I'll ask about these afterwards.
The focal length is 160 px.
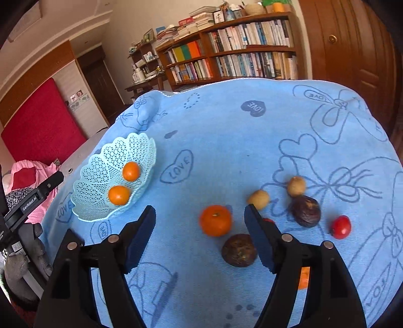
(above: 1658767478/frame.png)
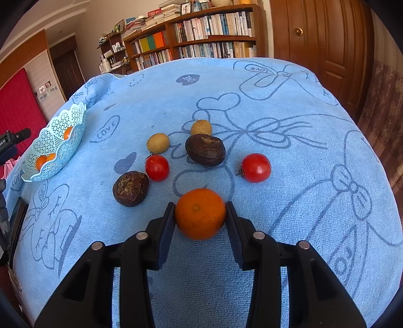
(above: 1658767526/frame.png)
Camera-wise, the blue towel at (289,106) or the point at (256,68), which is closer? The blue towel at (289,106).
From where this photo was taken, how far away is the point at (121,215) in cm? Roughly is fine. 14 centimeters.
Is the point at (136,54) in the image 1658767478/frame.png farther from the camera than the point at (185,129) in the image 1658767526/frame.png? Yes.
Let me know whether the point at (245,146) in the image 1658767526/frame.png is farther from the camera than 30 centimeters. No.
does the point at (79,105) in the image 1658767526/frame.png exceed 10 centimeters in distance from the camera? Yes.
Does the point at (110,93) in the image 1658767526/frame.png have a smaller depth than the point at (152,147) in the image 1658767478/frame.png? No.
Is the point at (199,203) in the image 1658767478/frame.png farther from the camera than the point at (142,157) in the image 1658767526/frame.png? Yes.
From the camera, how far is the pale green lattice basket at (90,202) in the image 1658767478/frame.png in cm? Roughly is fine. 26 centimeters.
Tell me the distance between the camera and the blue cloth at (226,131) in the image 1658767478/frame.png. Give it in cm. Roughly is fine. 31 centimeters.
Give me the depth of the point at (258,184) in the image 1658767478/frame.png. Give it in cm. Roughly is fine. 21 centimeters.
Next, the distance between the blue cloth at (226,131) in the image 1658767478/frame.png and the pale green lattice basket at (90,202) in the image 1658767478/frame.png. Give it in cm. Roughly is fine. 33 centimeters.
